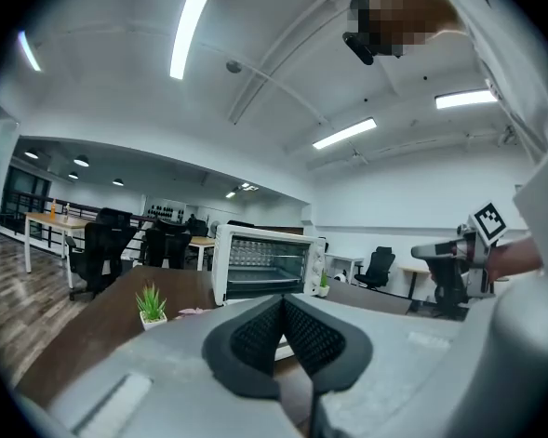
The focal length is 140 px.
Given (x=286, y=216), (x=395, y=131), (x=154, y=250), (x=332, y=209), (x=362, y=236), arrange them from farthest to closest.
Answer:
1. (x=286, y=216)
2. (x=332, y=209)
3. (x=362, y=236)
4. (x=395, y=131)
5. (x=154, y=250)

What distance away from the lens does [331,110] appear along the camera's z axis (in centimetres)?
206.9

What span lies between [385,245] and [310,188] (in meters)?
2.441

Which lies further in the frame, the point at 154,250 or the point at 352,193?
the point at 352,193

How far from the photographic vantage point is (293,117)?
8.141ft

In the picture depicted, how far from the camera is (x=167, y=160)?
222.9cm

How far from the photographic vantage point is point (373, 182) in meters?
2.684

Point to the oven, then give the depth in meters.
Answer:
(266, 263), 0.706 meters

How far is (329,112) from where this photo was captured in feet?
7.024

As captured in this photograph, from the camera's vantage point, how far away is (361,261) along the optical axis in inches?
106.03

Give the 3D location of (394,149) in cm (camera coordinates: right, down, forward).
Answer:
(240.8, -143.3, 215.2)

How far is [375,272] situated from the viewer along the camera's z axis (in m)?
2.131

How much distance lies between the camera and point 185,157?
2295 millimetres

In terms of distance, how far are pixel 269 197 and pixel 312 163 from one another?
212.5 cm

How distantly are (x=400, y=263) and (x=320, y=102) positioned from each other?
329.2 cm

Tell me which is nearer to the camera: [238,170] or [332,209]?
[238,170]

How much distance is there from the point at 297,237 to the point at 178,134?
3047mm

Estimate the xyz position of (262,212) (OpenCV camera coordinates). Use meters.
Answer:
(-0.419, -0.245, 5.265)
